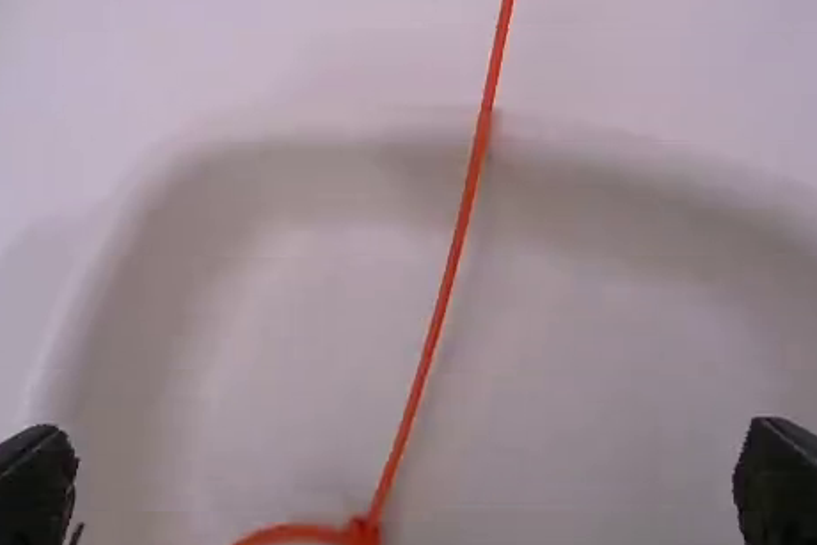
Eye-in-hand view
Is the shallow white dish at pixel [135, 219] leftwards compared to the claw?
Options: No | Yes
Yes
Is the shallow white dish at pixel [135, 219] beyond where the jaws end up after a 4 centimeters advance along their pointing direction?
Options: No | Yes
Yes
